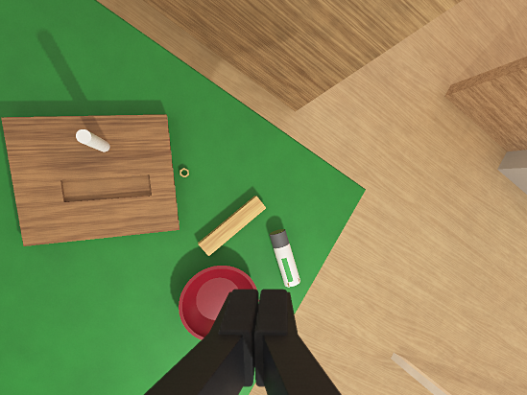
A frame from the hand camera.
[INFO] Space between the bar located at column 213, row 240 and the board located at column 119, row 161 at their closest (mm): 27 millimeters
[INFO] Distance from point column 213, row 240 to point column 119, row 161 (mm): 130 millimeters
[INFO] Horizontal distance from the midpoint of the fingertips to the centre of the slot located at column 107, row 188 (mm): 116 millimeters
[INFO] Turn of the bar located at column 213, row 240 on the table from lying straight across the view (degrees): 39 deg
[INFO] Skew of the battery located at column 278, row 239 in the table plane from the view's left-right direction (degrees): 73 deg
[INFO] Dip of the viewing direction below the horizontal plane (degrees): 76 deg
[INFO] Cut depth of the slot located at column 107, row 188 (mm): 5 millimeters
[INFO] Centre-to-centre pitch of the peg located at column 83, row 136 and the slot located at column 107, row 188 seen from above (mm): 43 millimeters
